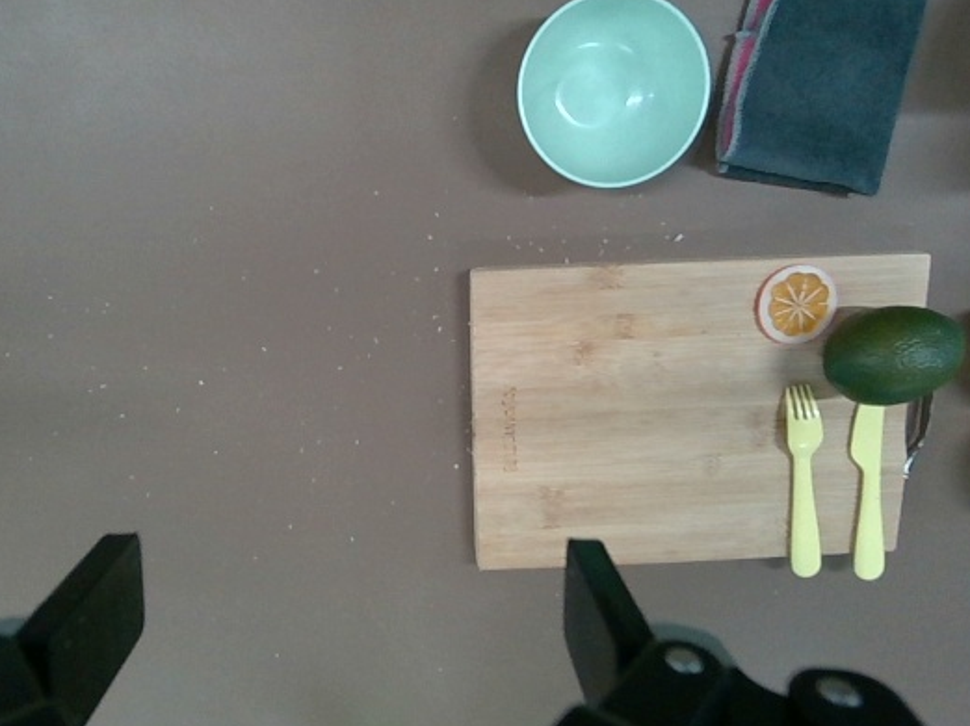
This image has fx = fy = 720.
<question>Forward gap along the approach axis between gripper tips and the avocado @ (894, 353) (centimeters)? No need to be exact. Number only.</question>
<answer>29</answer>
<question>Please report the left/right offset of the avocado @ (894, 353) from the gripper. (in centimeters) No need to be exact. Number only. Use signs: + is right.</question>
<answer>+33</answer>
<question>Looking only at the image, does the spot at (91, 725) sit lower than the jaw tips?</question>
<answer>yes</answer>
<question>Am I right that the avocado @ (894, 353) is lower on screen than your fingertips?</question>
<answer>no</answer>
